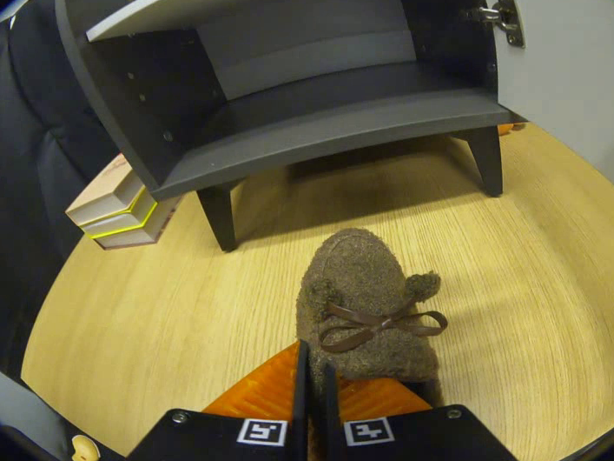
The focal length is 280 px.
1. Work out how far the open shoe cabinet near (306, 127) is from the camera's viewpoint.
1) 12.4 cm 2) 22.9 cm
2
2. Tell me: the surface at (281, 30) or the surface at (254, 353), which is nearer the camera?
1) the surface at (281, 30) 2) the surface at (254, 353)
2
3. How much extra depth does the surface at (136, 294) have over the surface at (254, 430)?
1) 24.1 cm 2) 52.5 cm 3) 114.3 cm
1
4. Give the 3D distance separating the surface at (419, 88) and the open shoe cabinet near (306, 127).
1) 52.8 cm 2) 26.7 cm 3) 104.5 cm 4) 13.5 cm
4
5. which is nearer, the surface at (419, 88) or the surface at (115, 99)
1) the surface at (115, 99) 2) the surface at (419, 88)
1
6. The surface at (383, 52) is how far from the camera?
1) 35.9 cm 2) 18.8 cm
1
